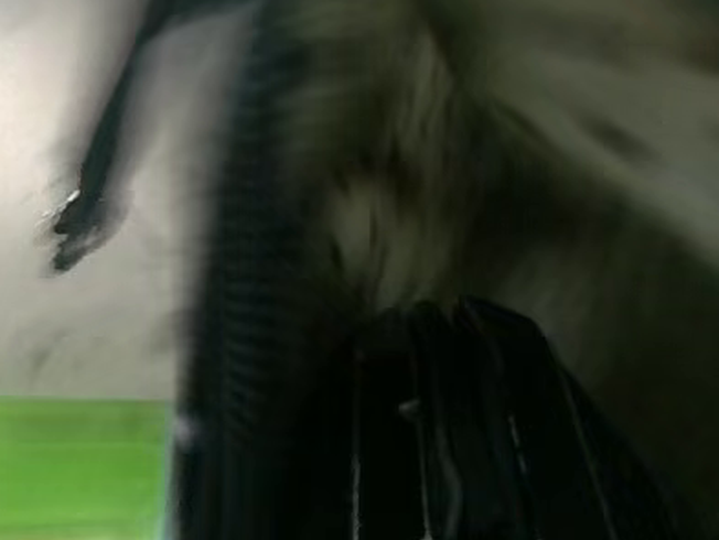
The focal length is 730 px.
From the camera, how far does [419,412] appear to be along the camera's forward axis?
0.068 m

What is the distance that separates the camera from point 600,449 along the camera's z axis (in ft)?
0.215

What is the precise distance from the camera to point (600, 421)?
0.068 metres

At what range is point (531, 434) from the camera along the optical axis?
6.6 centimetres

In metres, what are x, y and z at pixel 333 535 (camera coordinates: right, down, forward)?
(-0.002, 0.022, 0.060)

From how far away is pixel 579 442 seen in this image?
66mm

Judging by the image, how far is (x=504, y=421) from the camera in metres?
0.068

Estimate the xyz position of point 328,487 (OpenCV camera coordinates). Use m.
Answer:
(-0.003, 0.019, 0.063)

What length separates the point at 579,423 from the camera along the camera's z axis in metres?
0.067

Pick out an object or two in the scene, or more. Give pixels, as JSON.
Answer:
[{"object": "highlighter", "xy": [42, 480]}]

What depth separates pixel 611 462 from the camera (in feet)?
0.212
